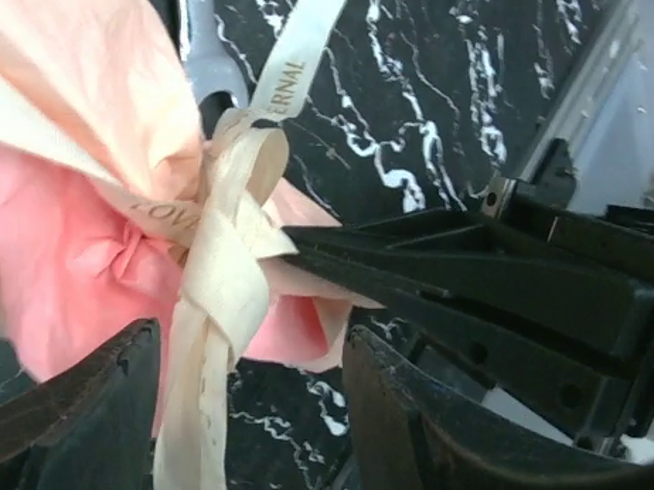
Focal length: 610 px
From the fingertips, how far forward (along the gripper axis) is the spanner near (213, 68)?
about 16.7 centimeters

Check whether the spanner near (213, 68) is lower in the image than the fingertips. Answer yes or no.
no

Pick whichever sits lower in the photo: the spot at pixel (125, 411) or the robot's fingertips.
the spot at pixel (125, 411)

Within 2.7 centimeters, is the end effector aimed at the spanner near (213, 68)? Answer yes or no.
no

